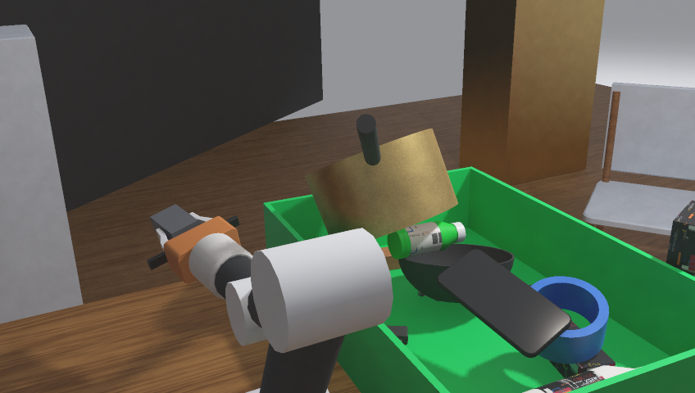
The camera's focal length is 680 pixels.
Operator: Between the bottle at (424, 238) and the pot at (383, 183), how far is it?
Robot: around 0.118 meters
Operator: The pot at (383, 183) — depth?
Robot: around 0.901 meters
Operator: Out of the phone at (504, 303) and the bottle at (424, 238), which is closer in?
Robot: the phone
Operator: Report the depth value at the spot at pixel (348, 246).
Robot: around 0.430 meters
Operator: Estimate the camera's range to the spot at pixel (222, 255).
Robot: around 0.738 meters
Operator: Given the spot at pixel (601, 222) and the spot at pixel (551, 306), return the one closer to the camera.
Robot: the spot at pixel (551, 306)
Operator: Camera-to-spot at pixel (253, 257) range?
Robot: around 0.440 meters
